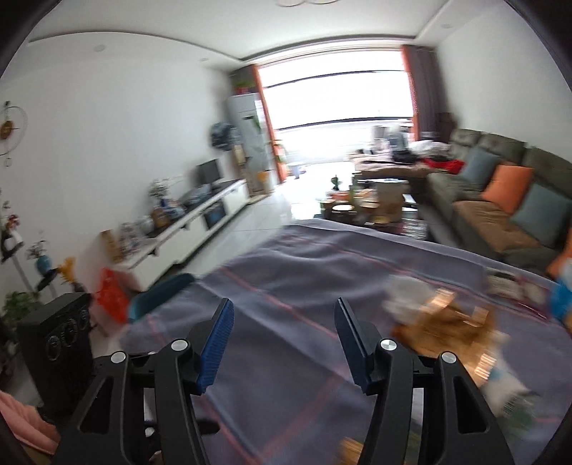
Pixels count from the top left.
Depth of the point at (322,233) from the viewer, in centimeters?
That's 42.2 cm.
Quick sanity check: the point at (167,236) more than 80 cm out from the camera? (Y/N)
Y
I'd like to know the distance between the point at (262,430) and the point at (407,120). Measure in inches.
179.7 in or so.
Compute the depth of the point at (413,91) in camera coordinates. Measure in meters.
Somewhere near 2.194 m.
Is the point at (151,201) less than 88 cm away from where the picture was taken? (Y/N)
N
